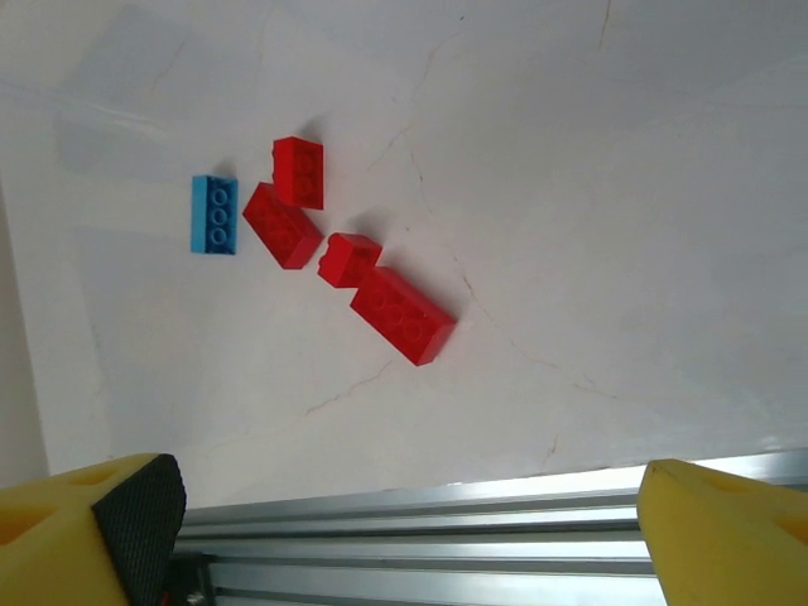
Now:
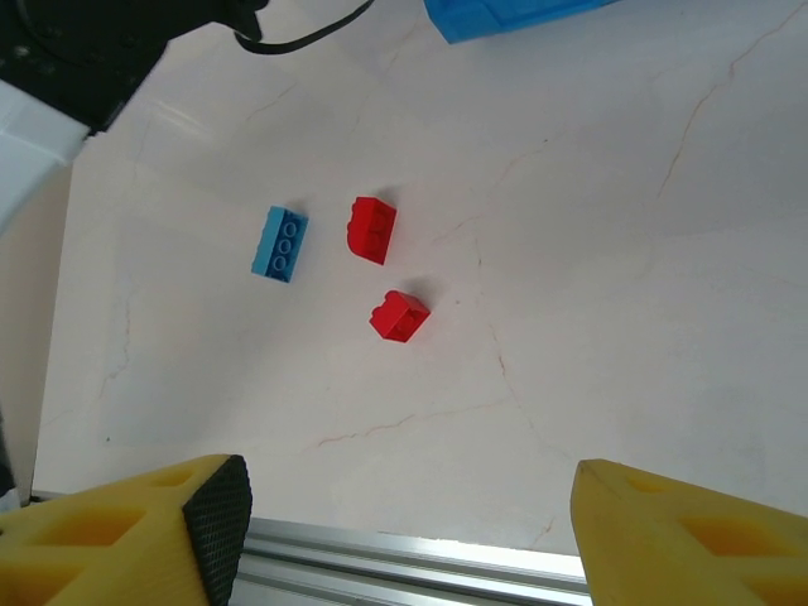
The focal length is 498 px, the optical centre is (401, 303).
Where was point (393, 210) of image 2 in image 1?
[318, 146]
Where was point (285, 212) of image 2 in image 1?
[209, 179]
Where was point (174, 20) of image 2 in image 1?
moved
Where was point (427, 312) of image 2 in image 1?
[378, 248]
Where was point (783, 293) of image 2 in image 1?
[764, 121]
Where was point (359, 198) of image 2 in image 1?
[276, 142]
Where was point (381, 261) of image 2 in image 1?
[320, 206]
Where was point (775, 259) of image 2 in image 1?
[748, 83]
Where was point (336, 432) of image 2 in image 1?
[318, 398]
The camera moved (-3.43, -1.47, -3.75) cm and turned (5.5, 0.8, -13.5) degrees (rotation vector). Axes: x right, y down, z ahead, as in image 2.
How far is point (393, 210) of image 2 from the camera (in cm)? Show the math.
In image 1: (318, 146)
Lens distortion: small
Without the rotation = (318, 146) rotated by (-5.5, -0.8, 13.5) degrees = (346, 181)
Parallax in x = 346 - 393 = -47 px
Pixels from centre = 346 - 401 = -55 px
Depth = (focal length · move right - pixels from centre · move ahead) / parallax = (498 · (-3.43) - (-55) · (-3.75)) / (-47) = (-1708.14 - 206.25) / (-47) = -1914.39 / (-47) = 40.7 cm
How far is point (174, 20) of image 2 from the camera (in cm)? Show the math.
In image 1: it moved, so can't triangulate
Estimated depth ≈ 17.8 cm
